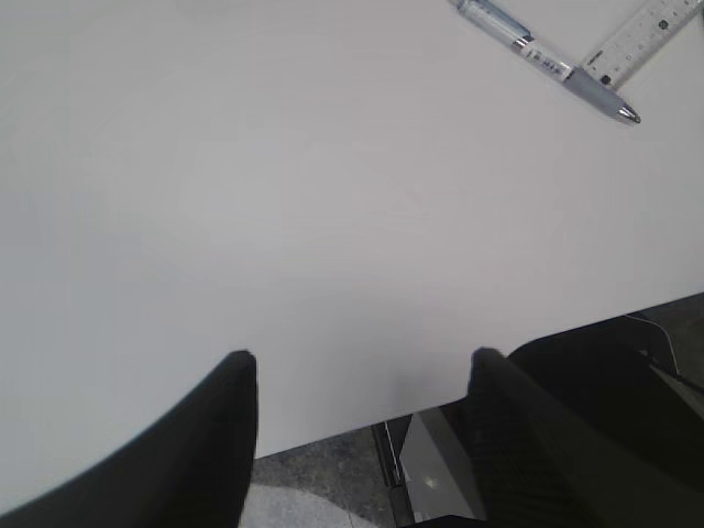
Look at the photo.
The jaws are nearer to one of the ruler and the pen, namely the pen.
